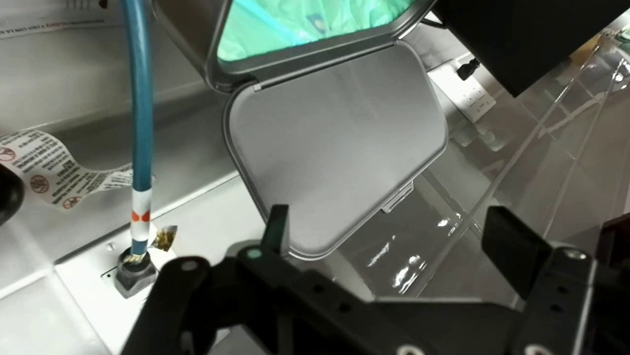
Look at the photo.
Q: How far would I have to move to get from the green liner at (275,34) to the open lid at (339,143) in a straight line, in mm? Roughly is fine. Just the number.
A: 83
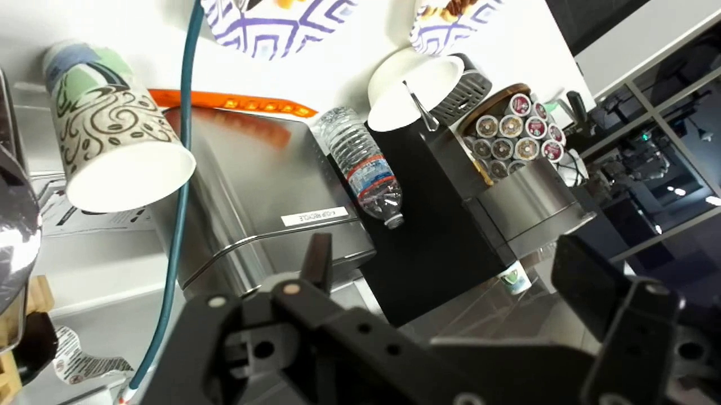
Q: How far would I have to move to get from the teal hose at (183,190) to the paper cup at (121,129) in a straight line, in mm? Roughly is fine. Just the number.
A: 95
